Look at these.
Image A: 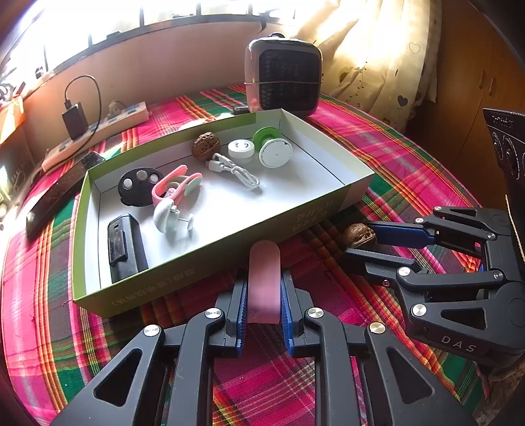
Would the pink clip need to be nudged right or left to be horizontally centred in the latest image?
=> right
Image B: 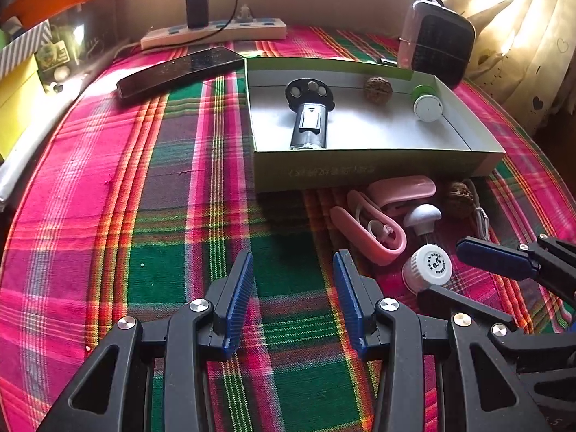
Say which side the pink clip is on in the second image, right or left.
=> right
